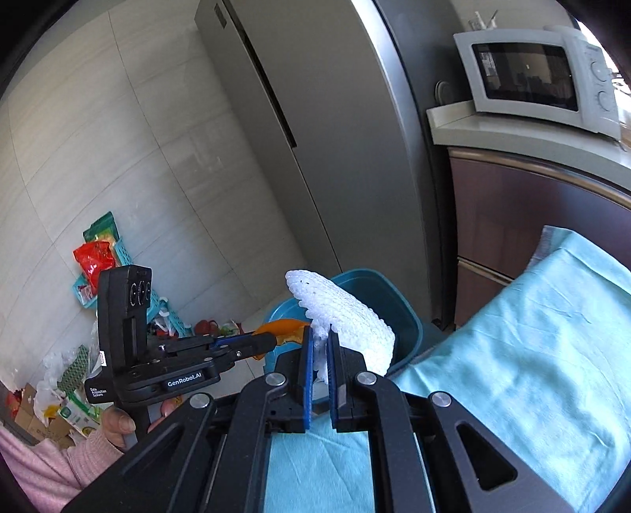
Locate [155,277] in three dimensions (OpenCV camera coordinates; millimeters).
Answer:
(-884, 22, 1115)

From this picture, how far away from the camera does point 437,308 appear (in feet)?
2.52

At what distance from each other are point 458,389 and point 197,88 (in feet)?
4.76

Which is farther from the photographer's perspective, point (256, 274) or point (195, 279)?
point (256, 274)

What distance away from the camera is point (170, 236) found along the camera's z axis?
1.10 metres

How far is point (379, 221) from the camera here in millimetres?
701

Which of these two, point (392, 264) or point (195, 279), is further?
point (195, 279)

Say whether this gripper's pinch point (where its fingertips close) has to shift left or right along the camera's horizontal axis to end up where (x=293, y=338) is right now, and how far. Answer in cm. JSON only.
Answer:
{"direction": "left", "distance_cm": 2.3}

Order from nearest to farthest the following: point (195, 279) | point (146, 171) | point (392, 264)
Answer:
1. point (392, 264)
2. point (146, 171)
3. point (195, 279)

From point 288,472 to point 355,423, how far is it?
0.440 ft

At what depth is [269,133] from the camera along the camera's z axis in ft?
2.89

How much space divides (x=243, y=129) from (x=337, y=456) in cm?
135.3

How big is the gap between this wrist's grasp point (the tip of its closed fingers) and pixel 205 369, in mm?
86

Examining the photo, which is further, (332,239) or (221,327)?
(221,327)

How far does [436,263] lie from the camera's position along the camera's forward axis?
65.5 cm

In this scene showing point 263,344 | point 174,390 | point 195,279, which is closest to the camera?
point 174,390

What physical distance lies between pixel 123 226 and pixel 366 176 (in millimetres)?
1163

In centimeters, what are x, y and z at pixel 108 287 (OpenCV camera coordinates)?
(-15.1, 1.0, 12.7)

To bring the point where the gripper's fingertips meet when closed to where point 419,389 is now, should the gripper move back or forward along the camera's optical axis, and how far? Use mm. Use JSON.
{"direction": "forward", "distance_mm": 30}

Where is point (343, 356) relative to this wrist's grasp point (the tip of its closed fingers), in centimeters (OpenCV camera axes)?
(1.0, -0.2, -3.4)

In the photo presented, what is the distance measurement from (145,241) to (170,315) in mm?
412

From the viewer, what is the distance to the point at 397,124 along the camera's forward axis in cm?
42.2

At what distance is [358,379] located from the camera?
0.08 metres

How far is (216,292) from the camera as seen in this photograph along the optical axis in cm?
135.1

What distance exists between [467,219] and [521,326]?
467mm

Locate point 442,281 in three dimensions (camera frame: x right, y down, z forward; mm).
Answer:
(403, 25, 710)

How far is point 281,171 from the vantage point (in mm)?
1037
